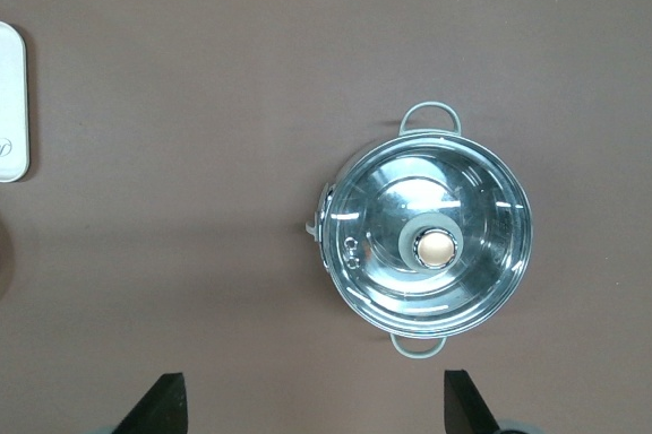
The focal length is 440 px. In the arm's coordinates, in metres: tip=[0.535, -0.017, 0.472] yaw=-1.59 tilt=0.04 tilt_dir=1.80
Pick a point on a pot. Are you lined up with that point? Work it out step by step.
Pot: at (421, 228)
Spot straight below the gripper: (343, 231)
Offset right in the image ≈ 0.085 m
Offset up in the image ≈ 0.012 m
Image right, in the arm's axes = (cos(yaw), sin(yaw)) = (cos(-1.59), sin(-1.59)) = (-0.019, -1.000)
Image up, in the arm's axes = (-sin(yaw), cos(yaw)) = (1.000, -0.019)
Move = offset right · image right + offset up · image up = 0.085 · (-0.019, -1.000) + 0.012 · (1.000, -0.019) = (0.010, -0.085) m
Target = tip + move = (0.535, -0.017) + (0.010, -0.085) = (0.545, -0.102) m
Length of the move = √(0.010² + (-0.085)²) = 0.086 m
Lined up (within 0.02 m)? 0.086 ≥ 0.02, so no
